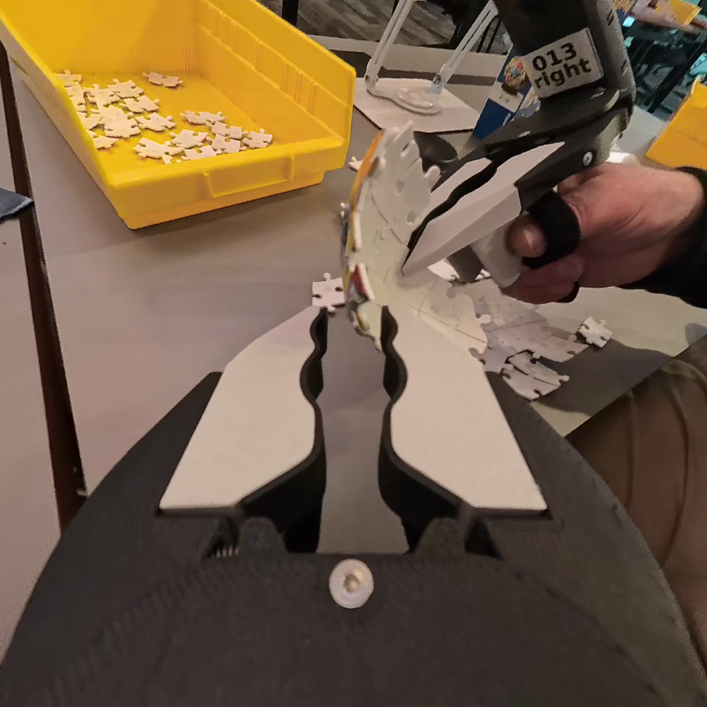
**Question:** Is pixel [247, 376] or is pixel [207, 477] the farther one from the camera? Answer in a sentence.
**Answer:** Pixel [247, 376] is more distant.

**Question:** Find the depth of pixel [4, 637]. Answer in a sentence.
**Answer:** It's about 0.149 m away.

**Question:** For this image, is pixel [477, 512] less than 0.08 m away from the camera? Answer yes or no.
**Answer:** Yes

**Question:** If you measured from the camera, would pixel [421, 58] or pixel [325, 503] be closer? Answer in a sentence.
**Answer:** Pixel [325, 503] is closest.

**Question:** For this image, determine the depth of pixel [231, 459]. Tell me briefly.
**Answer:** Depth: 0.072 m.

